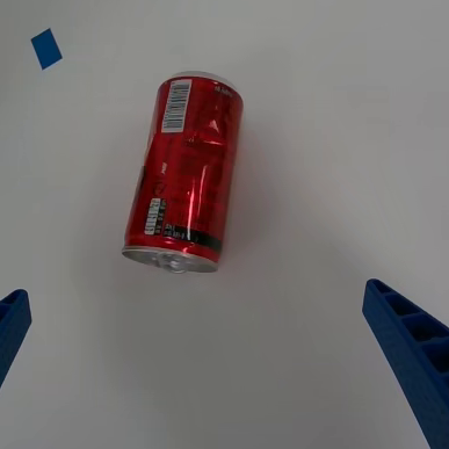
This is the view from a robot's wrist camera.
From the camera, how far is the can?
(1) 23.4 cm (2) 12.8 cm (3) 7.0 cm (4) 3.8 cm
(1)
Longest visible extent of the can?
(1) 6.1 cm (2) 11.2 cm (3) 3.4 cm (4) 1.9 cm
(2)
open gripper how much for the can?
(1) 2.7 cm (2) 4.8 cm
(2)
